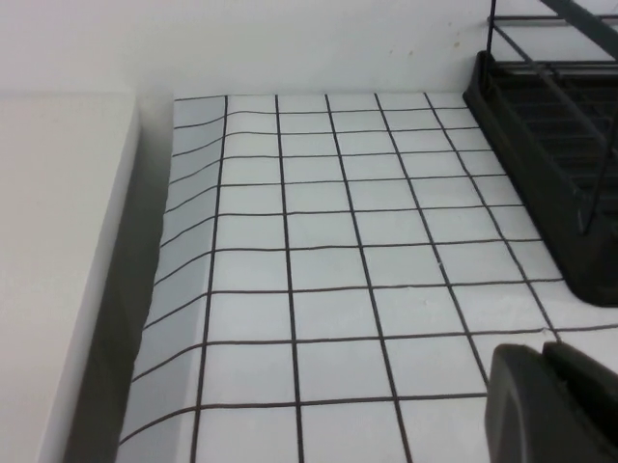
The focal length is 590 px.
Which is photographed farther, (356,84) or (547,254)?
(356,84)

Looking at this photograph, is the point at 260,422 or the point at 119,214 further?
the point at 119,214

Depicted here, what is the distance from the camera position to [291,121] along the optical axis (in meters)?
0.572

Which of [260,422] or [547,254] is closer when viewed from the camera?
[260,422]

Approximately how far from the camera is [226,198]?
1.515 ft

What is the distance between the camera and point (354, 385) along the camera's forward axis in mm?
319

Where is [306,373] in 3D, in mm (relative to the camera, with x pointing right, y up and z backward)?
(-3, -75, -324)

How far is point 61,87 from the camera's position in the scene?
598 mm

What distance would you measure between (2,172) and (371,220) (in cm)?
30.5

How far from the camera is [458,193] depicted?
1.553ft

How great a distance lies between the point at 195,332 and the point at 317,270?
9.2 centimetres

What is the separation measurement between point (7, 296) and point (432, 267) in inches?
10.80

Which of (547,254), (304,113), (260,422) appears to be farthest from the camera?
(304,113)

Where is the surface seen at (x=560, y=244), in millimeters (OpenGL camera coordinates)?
(169, -5, -401)

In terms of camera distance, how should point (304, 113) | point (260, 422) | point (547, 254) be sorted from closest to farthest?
point (260, 422), point (547, 254), point (304, 113)

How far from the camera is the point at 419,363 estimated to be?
33.3 centimetres

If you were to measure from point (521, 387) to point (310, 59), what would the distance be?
54.1 cm

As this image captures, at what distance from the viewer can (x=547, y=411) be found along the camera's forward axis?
0.286ft

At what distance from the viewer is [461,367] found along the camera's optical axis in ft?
1.085

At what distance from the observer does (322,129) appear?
0.559m

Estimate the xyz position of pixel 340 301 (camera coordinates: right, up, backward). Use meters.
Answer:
(0.018, -0.041, -0.371)

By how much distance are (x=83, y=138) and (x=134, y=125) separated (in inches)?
2.28

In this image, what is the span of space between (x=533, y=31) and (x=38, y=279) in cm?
49.4
